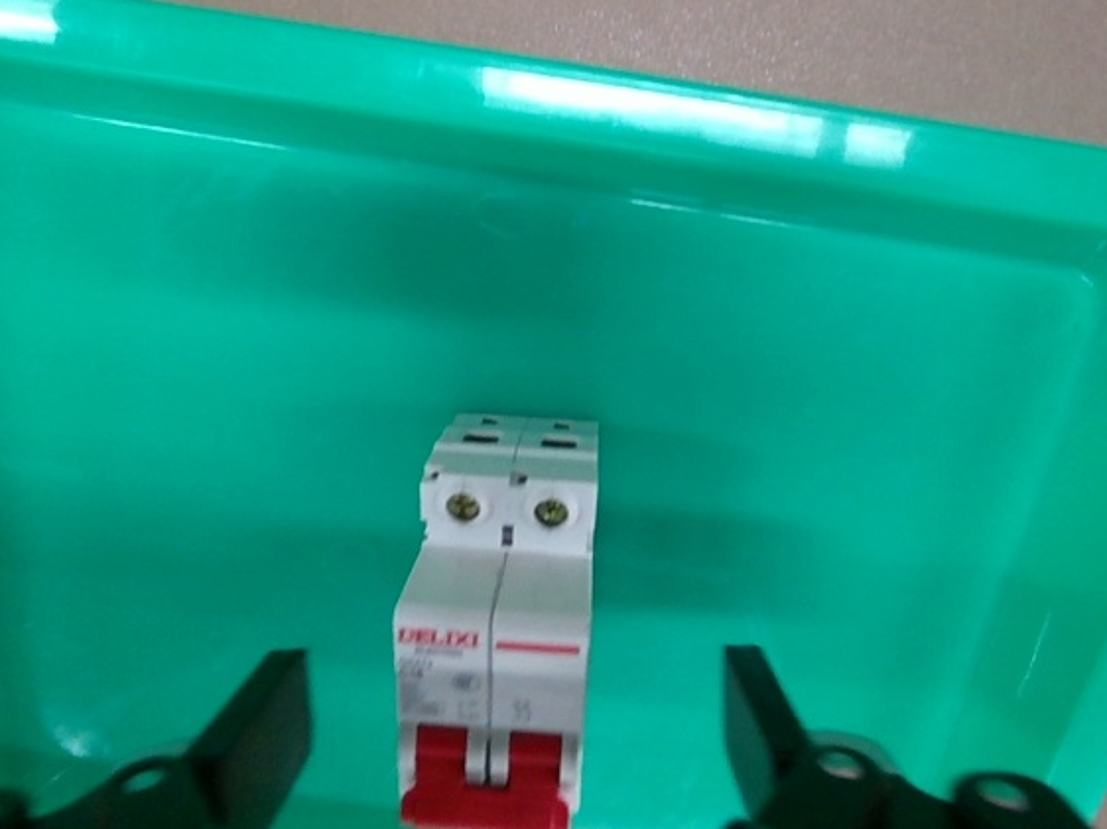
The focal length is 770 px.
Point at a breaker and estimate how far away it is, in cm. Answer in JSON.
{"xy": [499, 623], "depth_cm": 13.8}
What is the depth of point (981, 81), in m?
0.17
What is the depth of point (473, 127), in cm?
14.8
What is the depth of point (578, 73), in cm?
14.1
